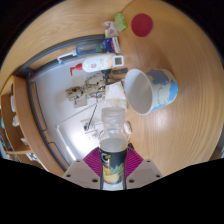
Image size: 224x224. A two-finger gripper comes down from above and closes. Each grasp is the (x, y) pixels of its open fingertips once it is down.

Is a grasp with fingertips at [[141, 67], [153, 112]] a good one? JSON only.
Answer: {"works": true}

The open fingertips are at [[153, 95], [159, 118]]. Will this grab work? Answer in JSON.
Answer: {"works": true}

